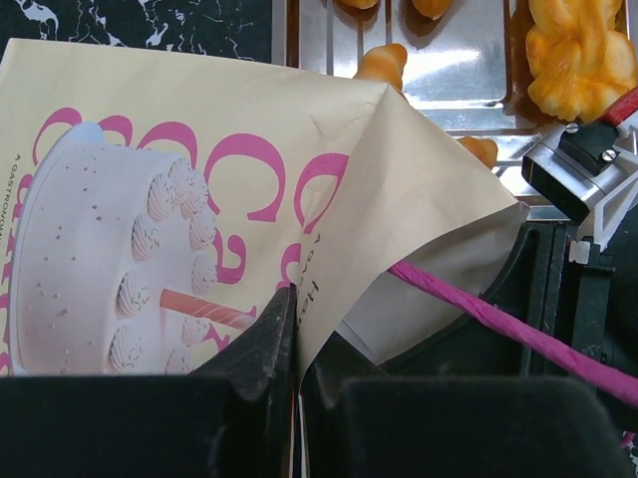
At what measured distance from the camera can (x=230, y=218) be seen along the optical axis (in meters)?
0.156

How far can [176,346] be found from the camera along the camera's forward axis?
6.22 inches

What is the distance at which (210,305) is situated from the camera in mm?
154

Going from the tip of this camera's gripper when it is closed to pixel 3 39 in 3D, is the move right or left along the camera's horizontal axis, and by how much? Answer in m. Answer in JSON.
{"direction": "left", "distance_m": 0.248}

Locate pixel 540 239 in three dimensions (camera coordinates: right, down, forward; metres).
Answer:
(0.089, 0.000, 0.175)

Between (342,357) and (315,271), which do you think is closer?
(342,357)

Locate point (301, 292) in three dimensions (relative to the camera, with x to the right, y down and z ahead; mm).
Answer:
(-5, 15, 119)

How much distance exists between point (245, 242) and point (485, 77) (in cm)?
25.0

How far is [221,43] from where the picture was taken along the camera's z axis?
1.078 ft

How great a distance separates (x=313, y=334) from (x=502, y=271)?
0.108 meters

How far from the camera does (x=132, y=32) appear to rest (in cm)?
33.3

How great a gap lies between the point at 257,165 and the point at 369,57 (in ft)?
0.610

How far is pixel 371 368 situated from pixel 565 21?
1.003ft

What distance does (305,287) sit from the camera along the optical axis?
11.7 centimetres

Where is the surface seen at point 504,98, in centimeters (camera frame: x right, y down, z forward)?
(13.4, -10.2, 31.5)

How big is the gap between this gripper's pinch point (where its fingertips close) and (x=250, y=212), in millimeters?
34

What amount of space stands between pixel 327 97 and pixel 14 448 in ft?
0.456

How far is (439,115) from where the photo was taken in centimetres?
31.6

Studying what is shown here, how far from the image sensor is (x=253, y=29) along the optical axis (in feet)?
1.077

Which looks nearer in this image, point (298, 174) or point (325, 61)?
point (298, 174)

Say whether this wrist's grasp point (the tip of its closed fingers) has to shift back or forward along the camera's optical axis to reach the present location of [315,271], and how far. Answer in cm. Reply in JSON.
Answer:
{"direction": "back", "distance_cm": 3.3}

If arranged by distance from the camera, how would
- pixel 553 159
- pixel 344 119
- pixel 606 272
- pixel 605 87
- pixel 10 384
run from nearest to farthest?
pixel 10 384
pixel 344 119
pixel 606 272
pixel 553 159
pixel 605 87

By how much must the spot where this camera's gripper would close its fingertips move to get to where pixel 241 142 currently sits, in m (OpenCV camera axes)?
(-0.020, -0.055, 0.008)

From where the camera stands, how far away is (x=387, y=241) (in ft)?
0.333

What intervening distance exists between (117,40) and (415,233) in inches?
13.02

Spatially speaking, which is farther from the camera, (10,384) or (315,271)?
(315,271)

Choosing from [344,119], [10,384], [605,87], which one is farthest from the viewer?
[605,87]
